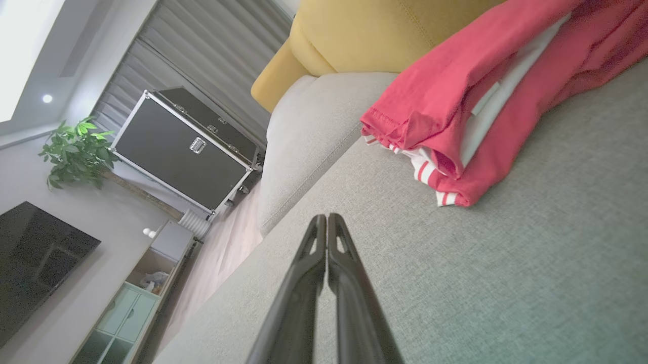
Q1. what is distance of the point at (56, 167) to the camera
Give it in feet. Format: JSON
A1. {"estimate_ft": 8.1}

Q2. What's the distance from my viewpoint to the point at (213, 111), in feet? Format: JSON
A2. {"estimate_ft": 10.4}

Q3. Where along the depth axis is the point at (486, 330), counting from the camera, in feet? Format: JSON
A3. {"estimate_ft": 0.4}

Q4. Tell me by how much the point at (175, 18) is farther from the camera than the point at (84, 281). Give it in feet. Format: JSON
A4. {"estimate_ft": 2.5}

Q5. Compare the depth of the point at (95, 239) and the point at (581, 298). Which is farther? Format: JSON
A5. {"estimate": "point at (95, 239)"}

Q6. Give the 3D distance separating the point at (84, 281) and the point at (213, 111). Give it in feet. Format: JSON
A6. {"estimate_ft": 7.4}

